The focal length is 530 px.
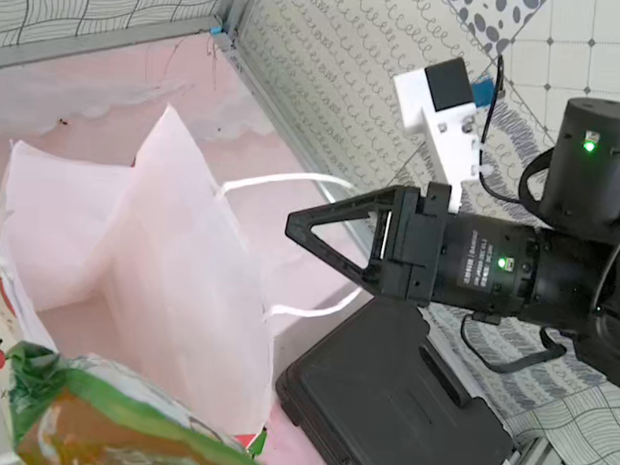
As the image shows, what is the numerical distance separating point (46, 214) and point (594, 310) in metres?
0.34

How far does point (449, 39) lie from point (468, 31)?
0.081 feet

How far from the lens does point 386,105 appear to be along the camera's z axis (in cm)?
70.3

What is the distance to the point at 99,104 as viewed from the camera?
65.1cm

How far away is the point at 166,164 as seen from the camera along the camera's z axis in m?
0.35

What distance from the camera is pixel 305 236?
35.0cm

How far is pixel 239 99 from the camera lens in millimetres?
751

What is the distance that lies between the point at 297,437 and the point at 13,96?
0.45 meters

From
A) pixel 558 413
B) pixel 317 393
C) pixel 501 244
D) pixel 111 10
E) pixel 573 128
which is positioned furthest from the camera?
pixel 111 10

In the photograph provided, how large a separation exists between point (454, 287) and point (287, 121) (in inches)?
23.47

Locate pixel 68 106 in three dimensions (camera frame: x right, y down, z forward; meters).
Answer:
(-0.263, -0.127, 0.633)

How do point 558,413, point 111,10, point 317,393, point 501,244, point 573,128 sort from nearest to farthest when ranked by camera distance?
point 573,128 → point 501,244 → point 317,393 → point 558,413 → point 111,10

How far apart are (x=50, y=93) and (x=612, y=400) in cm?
72.9

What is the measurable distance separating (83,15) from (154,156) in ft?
1.36

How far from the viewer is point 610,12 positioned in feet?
1.57

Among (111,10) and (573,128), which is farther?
(111,10)

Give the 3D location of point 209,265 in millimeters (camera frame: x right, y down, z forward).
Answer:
(-64, 22, 351)

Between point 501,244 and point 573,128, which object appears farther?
point 501,244

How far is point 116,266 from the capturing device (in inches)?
18.14

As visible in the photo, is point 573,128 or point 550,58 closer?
point 573,128

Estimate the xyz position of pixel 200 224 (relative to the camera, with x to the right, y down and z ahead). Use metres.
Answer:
(-0.068, -0.003, 0.350)

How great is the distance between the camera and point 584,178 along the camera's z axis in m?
0.27

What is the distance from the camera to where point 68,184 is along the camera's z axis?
13.87 inches
